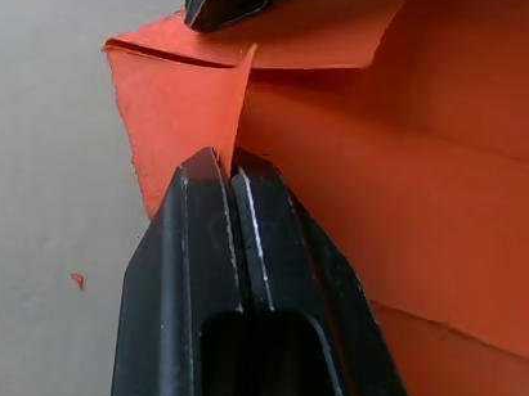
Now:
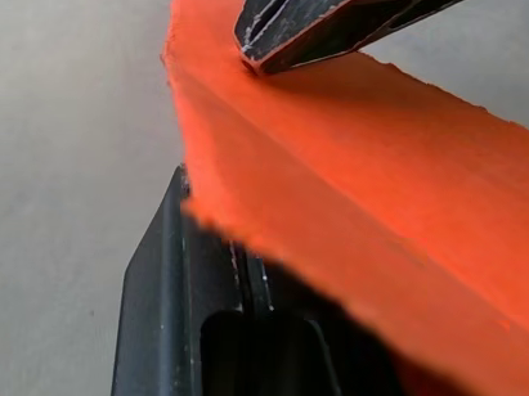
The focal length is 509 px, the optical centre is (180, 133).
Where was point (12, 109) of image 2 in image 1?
[123, 139]
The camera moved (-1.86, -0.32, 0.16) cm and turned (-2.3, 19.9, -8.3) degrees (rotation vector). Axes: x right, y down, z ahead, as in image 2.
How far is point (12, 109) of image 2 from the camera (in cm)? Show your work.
In image 1: (123, 139)
Lens distortion: small
Without the rotation = (123, 139) rotated by (2.3, -19.9, 8.3) degrees = (-70, 95)
Shift in x = -70 - 12 = -82 px
Pixels from centre = -70 - 180 = -250 px
Depth = (focal length * move right - pixels from centre * move ahead) / shift = (509 * (-1.86) - (-250) * 0.16) / (-82) = (-946.74 - (-40)) / (-82) = -906.74 / (-82) = 11.1 cm
